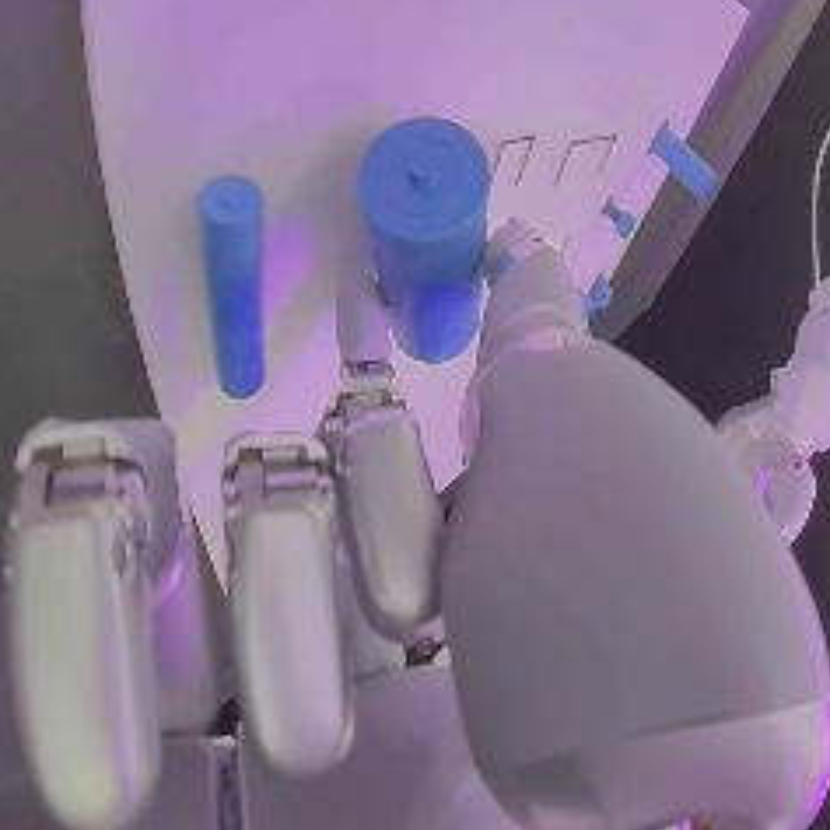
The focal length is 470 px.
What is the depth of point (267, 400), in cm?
15.4
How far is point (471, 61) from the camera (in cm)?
12.7
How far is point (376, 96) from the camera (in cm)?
11.1
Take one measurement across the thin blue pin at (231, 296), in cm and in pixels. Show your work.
True size: about 4.9 cm
Edges: (231, 176), (231, 397)
Size in the image = 397 - 176 = 221 px
